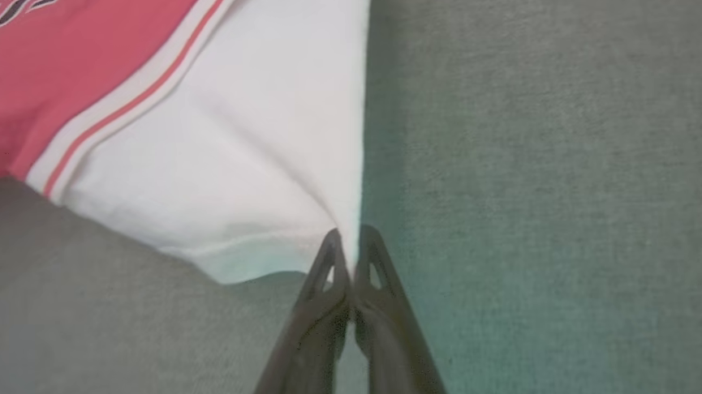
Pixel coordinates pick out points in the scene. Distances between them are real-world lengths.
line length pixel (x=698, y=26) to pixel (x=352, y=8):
128 millimeters.
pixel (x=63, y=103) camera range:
157 millimeters.
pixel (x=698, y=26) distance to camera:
146 millimeters.
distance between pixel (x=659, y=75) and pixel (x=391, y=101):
97 millimeters.
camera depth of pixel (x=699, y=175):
134 millimeters.
